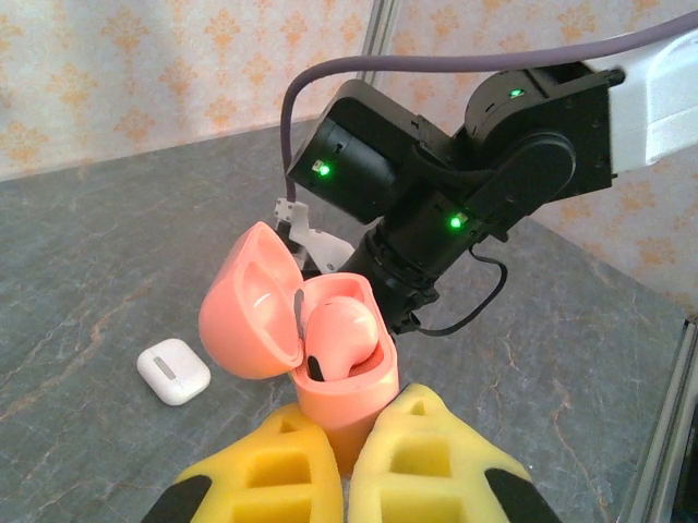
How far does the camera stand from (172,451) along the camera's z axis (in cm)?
32.5

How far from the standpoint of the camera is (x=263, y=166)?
0.67 meters

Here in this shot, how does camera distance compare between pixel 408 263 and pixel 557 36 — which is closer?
pixel 408 263

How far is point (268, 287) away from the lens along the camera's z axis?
0.10 m

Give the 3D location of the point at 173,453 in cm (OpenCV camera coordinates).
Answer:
(-12.9, 14.6, 32.4)

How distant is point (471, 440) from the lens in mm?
68

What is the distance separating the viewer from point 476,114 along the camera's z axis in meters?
0.24

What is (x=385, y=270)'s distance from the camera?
0.28m

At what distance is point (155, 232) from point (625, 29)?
694 mm

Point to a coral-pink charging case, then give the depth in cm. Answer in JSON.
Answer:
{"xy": [347, 390], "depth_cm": 7.7}

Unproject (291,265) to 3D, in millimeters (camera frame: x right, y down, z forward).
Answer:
(-15, 1, 121)

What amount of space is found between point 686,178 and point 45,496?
0.82 metres

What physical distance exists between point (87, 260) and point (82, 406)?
0.17 m

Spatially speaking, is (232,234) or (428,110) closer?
(232,234)

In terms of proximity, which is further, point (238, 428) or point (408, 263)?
point (238, 428)

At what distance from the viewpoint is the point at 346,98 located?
0.23m

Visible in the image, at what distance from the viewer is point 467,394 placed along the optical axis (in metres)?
0.43

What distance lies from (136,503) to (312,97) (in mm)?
739
